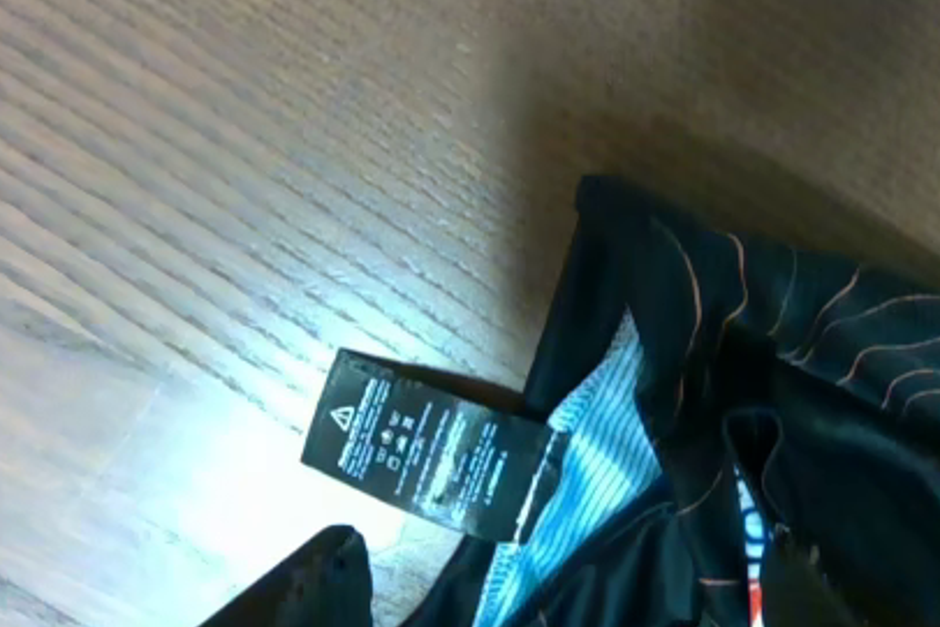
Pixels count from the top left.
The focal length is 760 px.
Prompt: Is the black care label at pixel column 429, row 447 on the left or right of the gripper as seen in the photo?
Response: left

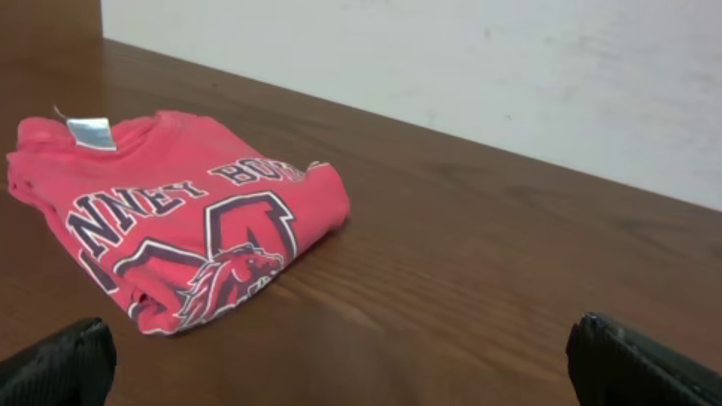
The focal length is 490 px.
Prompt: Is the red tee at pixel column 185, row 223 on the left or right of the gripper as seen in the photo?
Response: left

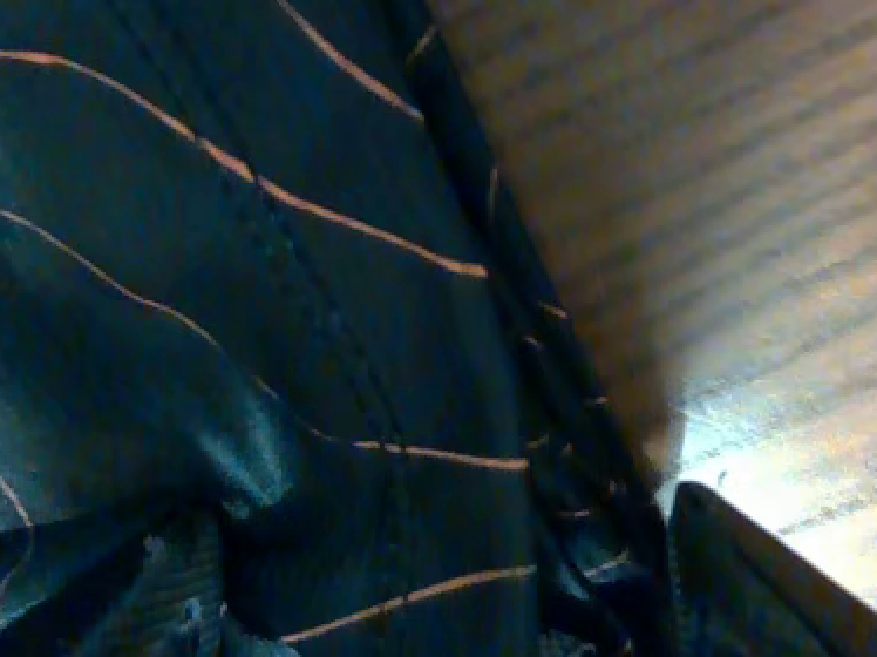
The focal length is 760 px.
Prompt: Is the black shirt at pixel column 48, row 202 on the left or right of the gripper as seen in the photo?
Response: left

